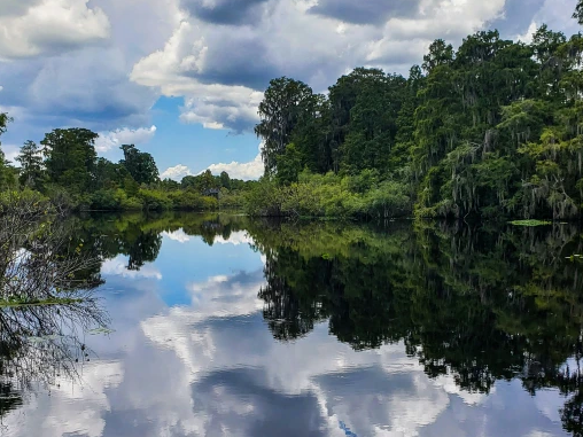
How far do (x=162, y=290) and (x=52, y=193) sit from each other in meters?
47.4

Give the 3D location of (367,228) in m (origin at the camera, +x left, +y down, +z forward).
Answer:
(-4.68, 0.64, 34.76)

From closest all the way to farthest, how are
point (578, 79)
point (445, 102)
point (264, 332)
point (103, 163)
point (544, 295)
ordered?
point (264, 332) < point (544, 295) < point (578, 79) < point (445, 102) < point (103, 163)

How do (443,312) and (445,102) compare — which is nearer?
(443,312)

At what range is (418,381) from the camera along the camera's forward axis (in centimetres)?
612

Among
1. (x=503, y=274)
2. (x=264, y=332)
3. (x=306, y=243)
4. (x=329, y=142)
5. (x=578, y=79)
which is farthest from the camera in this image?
(x=329, y=142)

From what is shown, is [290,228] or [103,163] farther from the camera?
[103,163]

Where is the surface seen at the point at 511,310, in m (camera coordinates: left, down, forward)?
(-3.74, 1.56, 9.59)

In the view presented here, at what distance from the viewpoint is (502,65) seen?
3802cm

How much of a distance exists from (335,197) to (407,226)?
13.7 meters

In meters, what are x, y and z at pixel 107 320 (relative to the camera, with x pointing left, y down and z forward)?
(2.98, 1.66, 9.30)

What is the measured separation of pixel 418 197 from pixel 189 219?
22233 millimetres

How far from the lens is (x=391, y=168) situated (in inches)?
2026

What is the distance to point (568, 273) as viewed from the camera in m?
13.4

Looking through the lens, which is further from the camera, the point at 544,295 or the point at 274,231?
the point at 274,231

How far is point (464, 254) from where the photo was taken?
18.8 meters

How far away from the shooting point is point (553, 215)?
3475 cm

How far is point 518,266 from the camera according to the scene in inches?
591

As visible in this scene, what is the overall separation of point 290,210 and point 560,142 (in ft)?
85.2

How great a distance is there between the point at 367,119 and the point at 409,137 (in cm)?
635

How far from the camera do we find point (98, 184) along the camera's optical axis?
240 ft

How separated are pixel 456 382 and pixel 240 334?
3.56 meters

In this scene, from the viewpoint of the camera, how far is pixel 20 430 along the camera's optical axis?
189 inches
